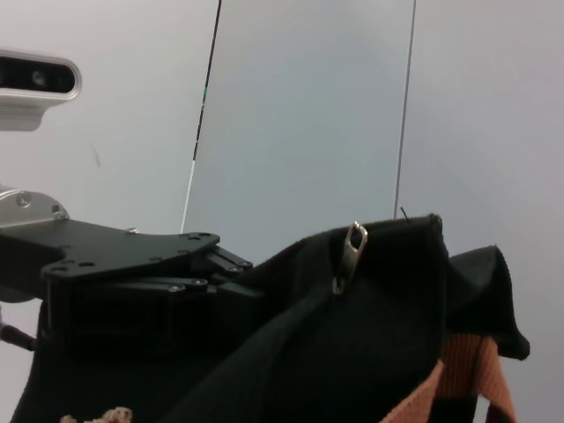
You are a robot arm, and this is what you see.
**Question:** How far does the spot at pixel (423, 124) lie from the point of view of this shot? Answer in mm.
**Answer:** About 644 millimeters

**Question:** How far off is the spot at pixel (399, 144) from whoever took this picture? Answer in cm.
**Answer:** About 65.7 centimeters

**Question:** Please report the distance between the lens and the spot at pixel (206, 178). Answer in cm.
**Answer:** About 88.2 centimeters

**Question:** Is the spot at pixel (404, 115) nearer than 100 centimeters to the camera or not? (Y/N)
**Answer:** Y

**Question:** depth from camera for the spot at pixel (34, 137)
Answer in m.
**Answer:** About 0.737 meters

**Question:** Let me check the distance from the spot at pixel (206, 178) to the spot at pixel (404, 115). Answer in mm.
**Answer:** About 360 millimeters

